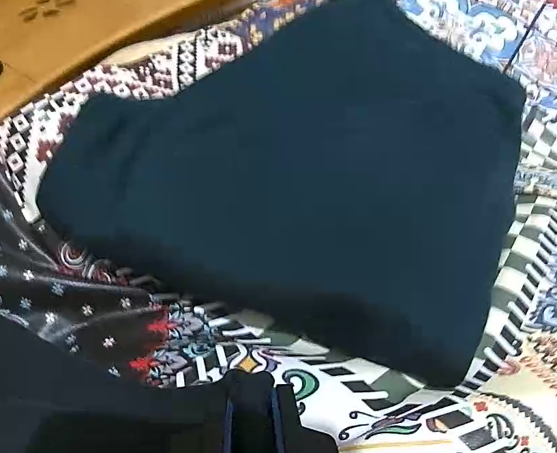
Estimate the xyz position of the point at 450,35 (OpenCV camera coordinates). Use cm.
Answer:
(17.6, -20.2, 37.8)

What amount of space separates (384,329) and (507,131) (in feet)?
0.744

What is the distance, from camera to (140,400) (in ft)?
0.366

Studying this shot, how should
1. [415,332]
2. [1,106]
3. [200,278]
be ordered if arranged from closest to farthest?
1. [415,332]
2. [200,278]
3. [1,106]

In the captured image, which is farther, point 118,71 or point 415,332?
point 118,71

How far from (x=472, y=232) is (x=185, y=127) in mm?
170

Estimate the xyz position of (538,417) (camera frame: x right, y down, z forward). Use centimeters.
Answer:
(8.9, 5.9, 11.1)

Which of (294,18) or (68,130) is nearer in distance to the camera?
(68,130)

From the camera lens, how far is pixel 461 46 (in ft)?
1.225

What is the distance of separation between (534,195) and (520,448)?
190 mm

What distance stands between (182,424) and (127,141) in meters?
0.185

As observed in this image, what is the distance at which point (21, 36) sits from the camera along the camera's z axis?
0.399m

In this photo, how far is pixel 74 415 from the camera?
0.335 feet

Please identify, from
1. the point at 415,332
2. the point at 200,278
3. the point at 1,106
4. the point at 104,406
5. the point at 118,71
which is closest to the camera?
the point at 104,406

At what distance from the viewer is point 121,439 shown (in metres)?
0.097

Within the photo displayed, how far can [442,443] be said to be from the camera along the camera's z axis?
4.27 inches

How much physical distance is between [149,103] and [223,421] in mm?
227

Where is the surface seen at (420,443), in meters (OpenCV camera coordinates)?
(0.044, 0.062, 0.109)

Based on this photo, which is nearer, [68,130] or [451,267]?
[451,267]

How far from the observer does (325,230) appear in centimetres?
18.4

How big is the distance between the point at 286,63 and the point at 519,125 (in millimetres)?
187

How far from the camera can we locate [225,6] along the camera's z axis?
0.528 meters

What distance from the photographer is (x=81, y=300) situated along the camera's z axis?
8.30 inches
